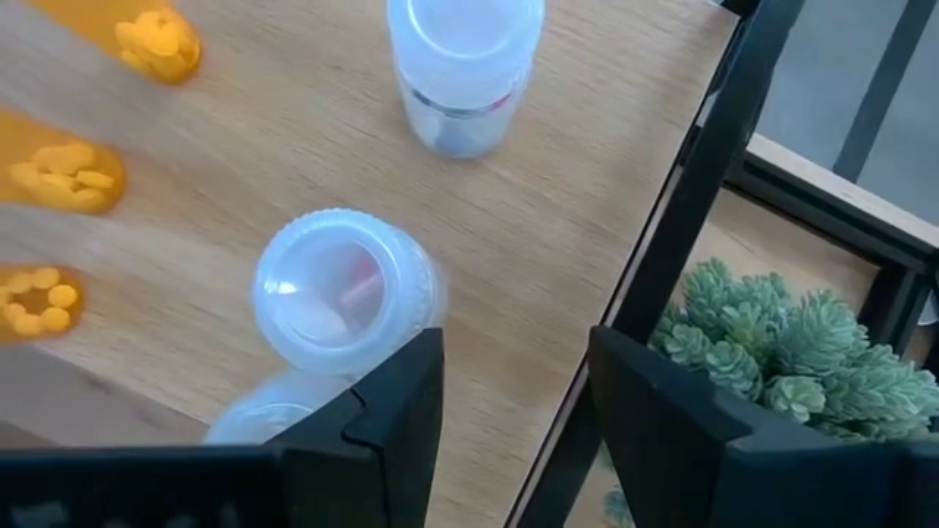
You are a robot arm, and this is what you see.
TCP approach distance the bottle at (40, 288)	3 cm.
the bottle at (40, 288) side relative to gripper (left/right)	Left.
